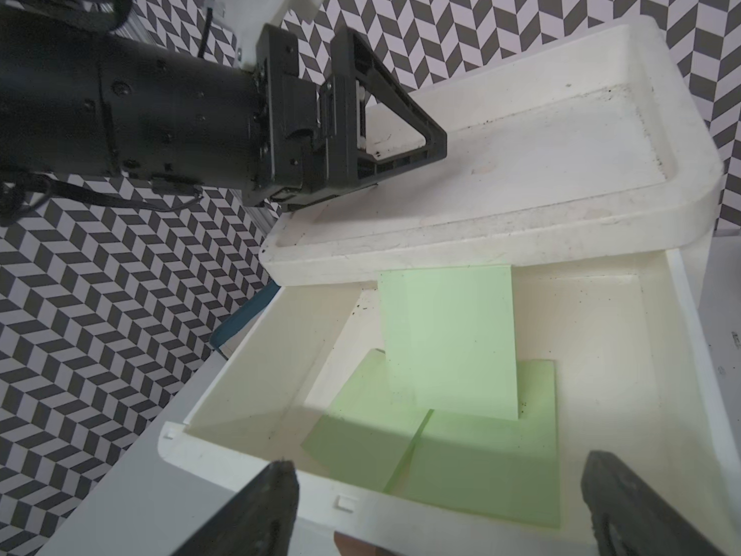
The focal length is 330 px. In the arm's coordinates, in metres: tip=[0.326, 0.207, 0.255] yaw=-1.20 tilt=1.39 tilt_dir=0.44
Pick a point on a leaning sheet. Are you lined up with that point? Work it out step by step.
Leaning sheet: at (448, 337)
Where the gripper would land if lowered vertically: (458, 513)
Gap right in the image ≈ -0.001 m
Gap up in the image ≈ 0.088 m
Image right, in the arm's axes = (cos(yaw), sin(yaw)) = (cos(-1.20), sin(-1.20)) = (0.362, -0.932)
Image up, in the arm's axes = (-sin(yaw), cos(yaw)) = (0.932, 0.362)
Move = gap right × image right + gap up × image up = -0.001 × (0.362, -0.932) + 0.088 × (0.932, 0.362) = (0.082, 0.033) m
Goal = tip + move = (0.326, 0.207) + (0.082, 0.033) = (0.408, 0.240) m
Distance to move = √(0.082² + 0.033²) = 0.088 m
Lined up (within 0.02 m)? 0.088 ≥ 0.02, so no
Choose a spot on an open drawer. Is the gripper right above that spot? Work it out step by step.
Open drawer: at (204, 443)
Where the gripper would land if lowered vertically: (458, 513)
Gap right in the image ≈ -0.134 m
Gap up in the image ≈ 0.044 m
Image right, in the arm's axes = (cos(yaw), sin(yaw)) = (cos(-1.20), sin(-1.20)) = (0.362, -0.932)
Image up, in the arm's axes = (-sin(yaw), cos(yaw)) = (0.932, 0.362)
Move = gap right × image right + gap up × image up = -0.134 × (0.362, -0.932) + 0.044 × (0.932, 0.362) = (-0.007, 0.141) m
Goal = tip + move = (0.326, 0.207) + (-0.007, 0.141) = (0.319, 0.348) m
Distance to move = √((-0.007)² + 0.141²) = 0.141 m
Lined up (within 0.02 m)? 0.141 ≥ 0.02, so no
